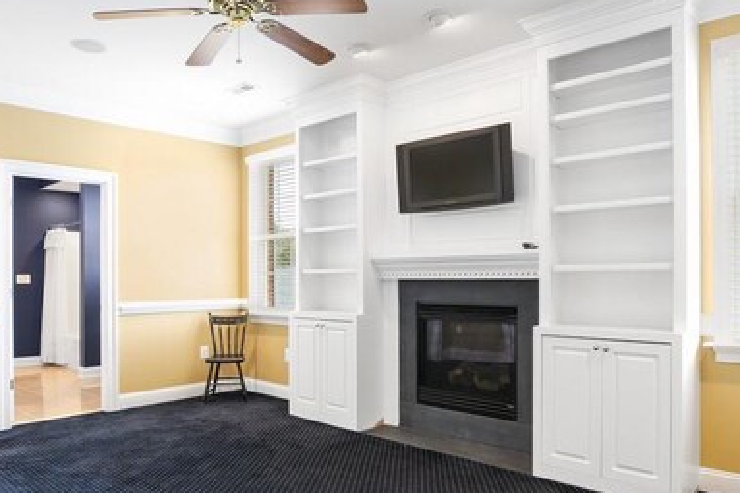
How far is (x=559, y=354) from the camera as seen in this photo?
3492 mm

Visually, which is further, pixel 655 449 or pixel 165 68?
pixel 165 68

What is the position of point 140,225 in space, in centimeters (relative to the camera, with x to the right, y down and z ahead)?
(-221, -20, 560)

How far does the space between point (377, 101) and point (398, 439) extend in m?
2.75

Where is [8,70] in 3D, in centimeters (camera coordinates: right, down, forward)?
(-277, -134, 451)

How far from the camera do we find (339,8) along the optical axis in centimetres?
276

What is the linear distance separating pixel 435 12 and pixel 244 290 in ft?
12.4

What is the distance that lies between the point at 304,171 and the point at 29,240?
5150 millimetres

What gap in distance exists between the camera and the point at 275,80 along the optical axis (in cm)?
482

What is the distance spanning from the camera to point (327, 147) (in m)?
5.50

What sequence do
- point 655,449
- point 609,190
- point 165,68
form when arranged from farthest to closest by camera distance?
1. point 165,68
2. point 609,190
3. point 655,449

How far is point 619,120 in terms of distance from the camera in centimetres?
367

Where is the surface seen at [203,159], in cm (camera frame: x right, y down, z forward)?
(-174, -90, 614)

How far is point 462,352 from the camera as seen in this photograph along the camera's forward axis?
4.48 metres

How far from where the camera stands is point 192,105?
5.50 meters

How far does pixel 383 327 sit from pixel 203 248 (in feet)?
7.51

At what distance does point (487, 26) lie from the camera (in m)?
3.87

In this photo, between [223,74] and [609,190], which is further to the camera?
[223,74]

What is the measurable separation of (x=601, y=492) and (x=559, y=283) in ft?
4.17

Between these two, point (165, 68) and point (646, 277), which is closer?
point (646, 277)

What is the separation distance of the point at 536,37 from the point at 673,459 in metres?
2.60

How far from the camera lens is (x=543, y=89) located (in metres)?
3.72

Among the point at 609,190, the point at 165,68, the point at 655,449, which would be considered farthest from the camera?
the point at 165,68
